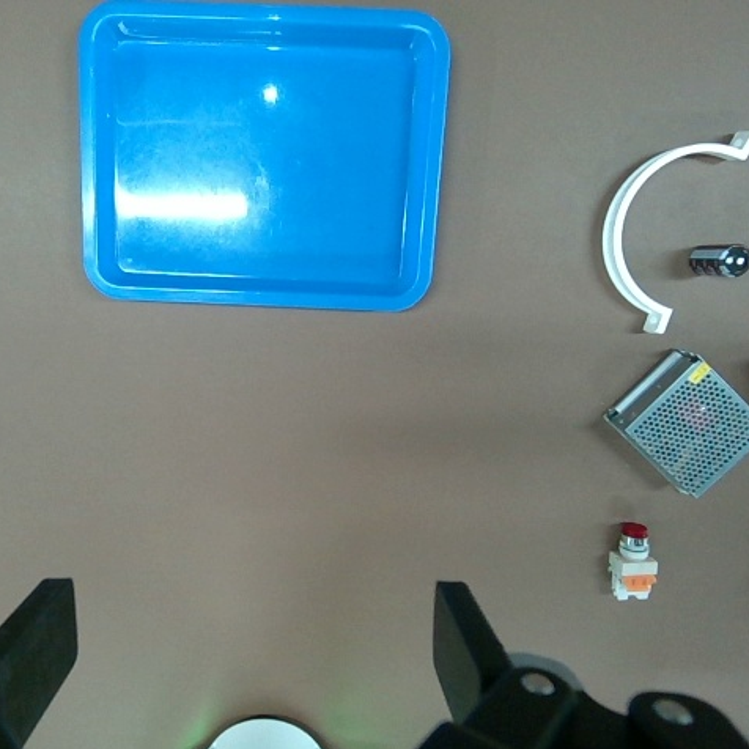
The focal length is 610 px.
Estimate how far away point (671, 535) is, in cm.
66.3
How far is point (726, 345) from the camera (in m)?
0.619
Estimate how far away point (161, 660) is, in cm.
70.3
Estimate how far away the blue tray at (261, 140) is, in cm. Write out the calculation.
True size ≈ 33.3 cm
Opposite edges: (82, 148), (441, 162)
Size in pixels = √((441 − 82)² + (162 − 148)²) = 359 px
Depth = focal length × true size / size in pixels = 610 × 33.3 / 359 = 56.6 cm
